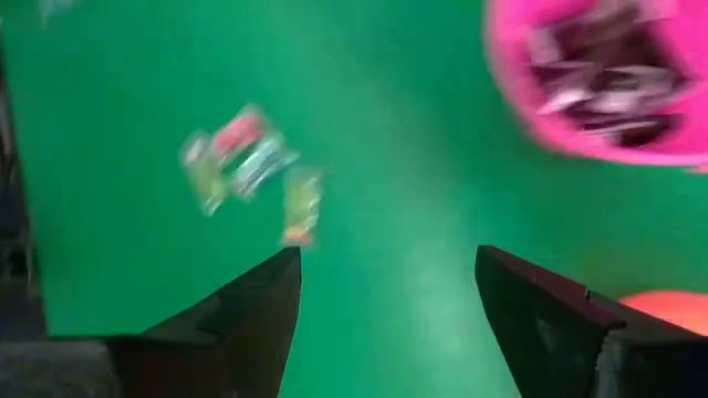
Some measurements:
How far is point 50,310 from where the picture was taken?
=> The camera is 17 in from point 50,310.
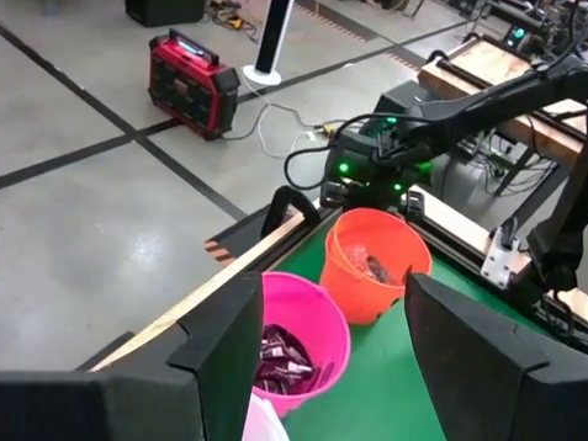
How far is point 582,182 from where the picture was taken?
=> The camera is 22 in from point 582,182.
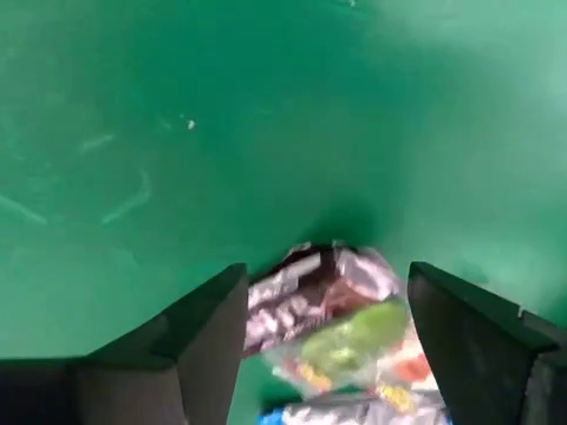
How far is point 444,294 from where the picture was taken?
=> The camera is 3 in from point 444,294.
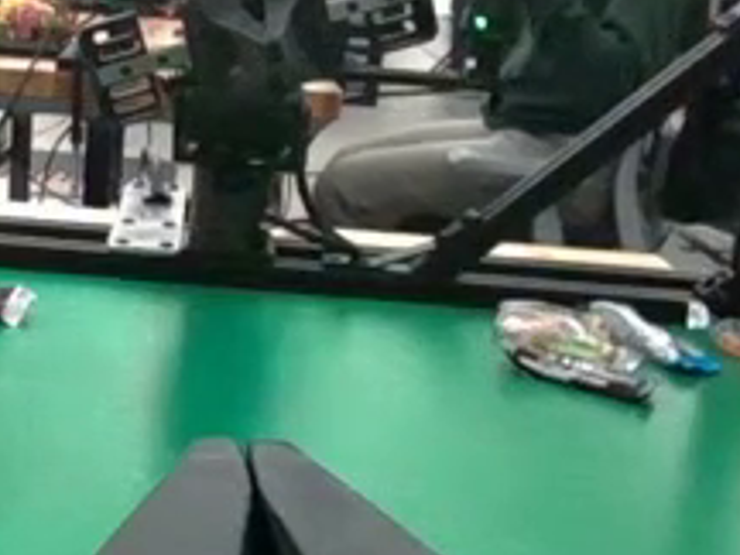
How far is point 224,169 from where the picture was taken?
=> The camera is 29 in from point 224,169.
